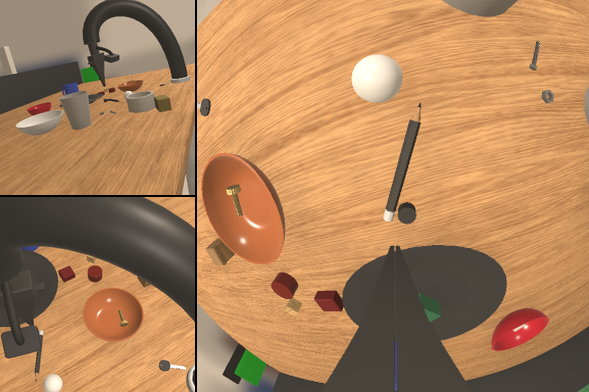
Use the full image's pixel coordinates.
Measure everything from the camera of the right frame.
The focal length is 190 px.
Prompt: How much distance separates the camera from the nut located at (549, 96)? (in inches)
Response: Approximately 5.4 in.

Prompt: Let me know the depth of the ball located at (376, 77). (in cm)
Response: Roughly 11.5 cm.

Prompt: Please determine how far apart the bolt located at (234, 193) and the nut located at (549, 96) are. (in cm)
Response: Just about 36.7 cm.

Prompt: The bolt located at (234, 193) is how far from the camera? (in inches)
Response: Close to 6.9 in.

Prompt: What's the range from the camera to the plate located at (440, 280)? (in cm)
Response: It's roughly 22.6 cm from the lens.

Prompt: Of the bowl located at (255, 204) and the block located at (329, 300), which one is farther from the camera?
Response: That's the block.

